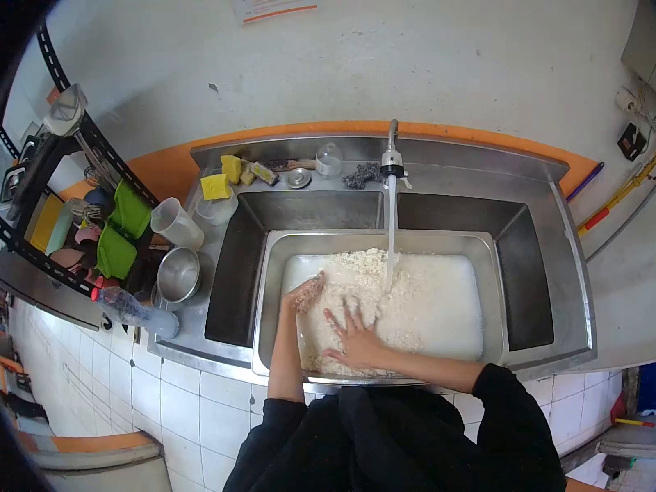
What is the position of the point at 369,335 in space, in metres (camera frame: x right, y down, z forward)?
(0.083, 0.185, 0.493)

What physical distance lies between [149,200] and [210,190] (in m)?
0.233

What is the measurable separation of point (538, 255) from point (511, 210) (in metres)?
0.245

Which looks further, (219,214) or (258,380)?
(219,214)

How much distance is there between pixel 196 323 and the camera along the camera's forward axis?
25.38 inches

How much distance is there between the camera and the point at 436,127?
674 mm

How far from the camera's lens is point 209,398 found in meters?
1.273

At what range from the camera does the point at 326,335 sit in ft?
1.663

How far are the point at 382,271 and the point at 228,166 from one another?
25.51 inches

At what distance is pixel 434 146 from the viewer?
2.407 feet

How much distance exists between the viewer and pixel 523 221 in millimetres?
717

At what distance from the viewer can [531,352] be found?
485 millimetres

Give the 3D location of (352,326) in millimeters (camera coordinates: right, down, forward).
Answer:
(49, 171, 512)

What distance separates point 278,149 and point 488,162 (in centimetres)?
76.7

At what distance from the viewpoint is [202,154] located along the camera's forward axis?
905mm

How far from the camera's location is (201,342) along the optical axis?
618 mm

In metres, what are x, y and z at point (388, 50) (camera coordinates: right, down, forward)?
(0.132, -0.482, 0.466)

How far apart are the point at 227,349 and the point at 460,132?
95.6cm

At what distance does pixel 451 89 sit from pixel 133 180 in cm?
99.8
